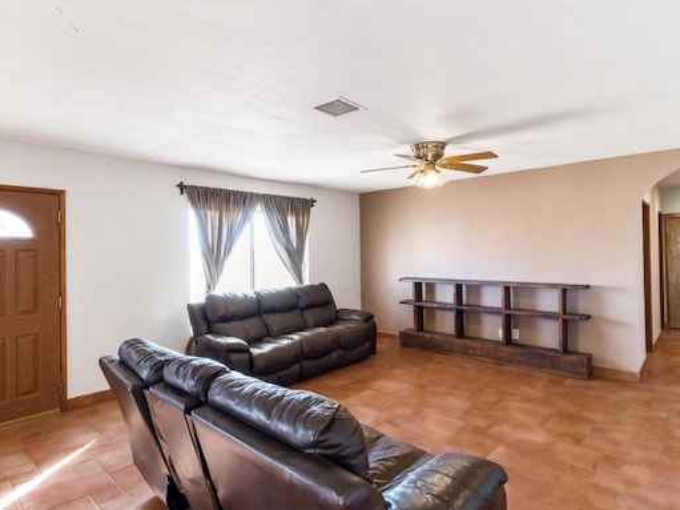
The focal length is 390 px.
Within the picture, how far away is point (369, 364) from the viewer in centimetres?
503

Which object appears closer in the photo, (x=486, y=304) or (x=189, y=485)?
(x=189, y=485)

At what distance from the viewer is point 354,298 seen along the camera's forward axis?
6782 mm

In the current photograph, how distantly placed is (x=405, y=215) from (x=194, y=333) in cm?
363

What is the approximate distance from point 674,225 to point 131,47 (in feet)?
27.3

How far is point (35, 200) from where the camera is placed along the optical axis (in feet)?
11.6

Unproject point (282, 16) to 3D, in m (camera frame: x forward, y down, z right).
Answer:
(1.65, -1.00, -0.24)

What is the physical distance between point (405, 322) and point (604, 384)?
2.78 meters

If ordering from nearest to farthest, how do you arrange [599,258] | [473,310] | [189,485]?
[189,485]
[599,258]
[473,310]

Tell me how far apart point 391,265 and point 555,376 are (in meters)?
2.85

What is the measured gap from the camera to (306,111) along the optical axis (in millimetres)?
2761

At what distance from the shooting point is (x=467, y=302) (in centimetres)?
554

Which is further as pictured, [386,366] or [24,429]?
[386,366]

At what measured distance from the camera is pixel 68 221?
146 inches

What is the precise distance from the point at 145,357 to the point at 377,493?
1410mm

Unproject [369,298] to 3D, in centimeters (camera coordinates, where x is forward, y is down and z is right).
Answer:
(682, 76, 51)

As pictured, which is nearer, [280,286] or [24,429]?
[24,429]

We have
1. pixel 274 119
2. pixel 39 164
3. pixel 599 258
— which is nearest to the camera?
pixel 274 119

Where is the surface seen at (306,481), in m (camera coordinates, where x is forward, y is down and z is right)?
(1.08, 0.62, -0.09)

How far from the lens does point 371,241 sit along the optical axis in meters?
6.74

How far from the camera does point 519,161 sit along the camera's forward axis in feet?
14.8

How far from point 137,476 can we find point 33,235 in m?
2.35

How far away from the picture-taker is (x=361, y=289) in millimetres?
6916
